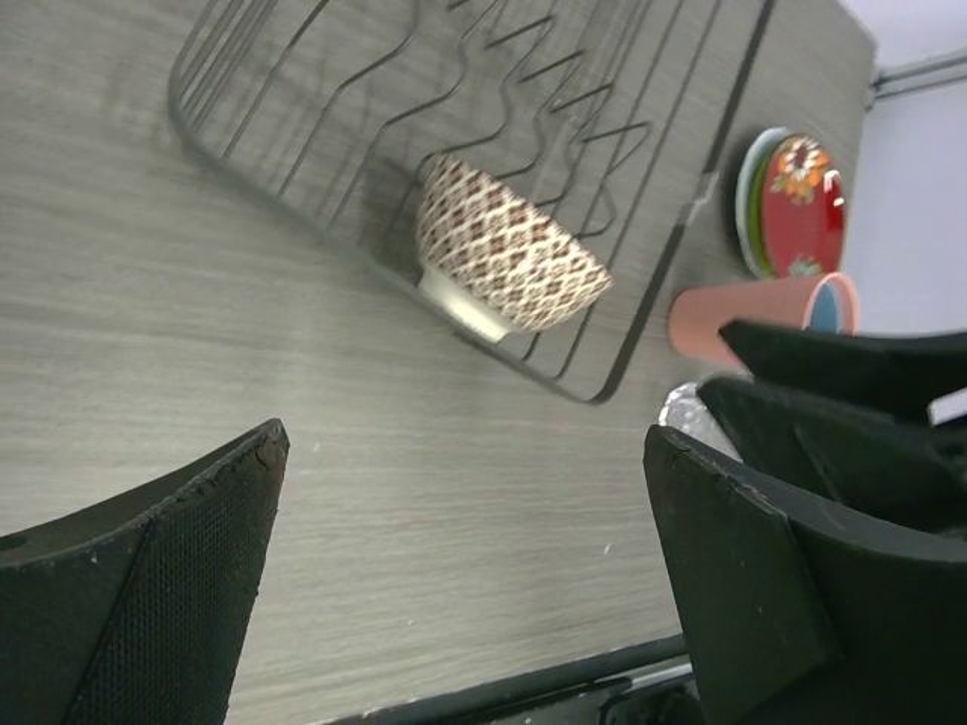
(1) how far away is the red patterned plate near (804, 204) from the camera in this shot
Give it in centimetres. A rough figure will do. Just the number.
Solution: 59
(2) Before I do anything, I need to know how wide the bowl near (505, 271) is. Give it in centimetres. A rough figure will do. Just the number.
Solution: 9
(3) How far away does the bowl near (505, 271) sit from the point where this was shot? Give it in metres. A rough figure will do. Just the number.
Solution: 0.28
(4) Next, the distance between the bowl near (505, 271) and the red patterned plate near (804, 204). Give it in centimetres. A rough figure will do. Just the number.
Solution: 46
